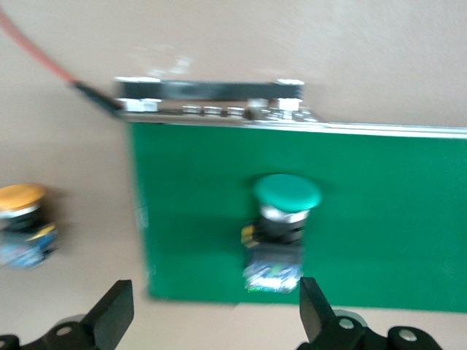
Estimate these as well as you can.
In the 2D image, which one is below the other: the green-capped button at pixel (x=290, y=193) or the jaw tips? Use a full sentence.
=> The jaw tips appear below the green-capped button at pixel (x=290, y=193) in the 2D image.
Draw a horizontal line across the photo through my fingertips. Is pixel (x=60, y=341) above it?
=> No.
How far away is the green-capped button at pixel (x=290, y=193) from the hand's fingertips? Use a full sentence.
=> Measured from the fingertips, the green-capped button at pixel (x=290, y=193) is 0.073 meters away.
